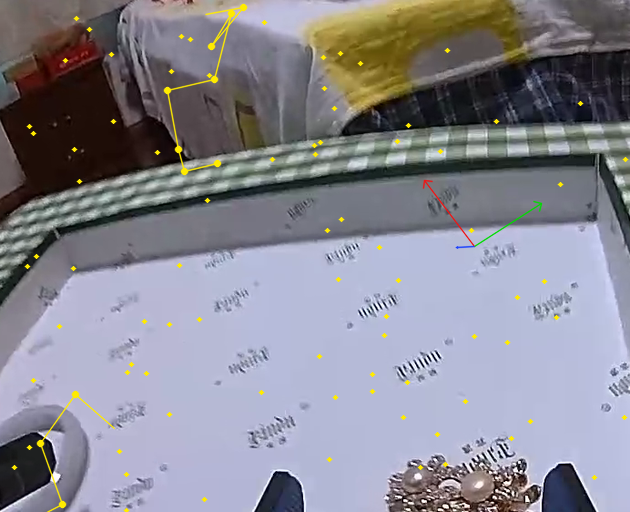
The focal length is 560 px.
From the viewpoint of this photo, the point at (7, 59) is 195.7 centimeters away.
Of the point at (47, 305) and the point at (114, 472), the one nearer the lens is the point at (114, 472).
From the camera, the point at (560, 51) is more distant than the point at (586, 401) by 35.5 centimeters.
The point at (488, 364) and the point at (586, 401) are 3.9 centimeters apart.
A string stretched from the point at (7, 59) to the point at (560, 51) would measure 219.4 centimeters.
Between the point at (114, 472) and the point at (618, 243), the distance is 21.9 centimeters.
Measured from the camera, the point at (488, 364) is 19.0 centimeters away.
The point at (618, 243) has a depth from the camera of 19.8 centimeters.
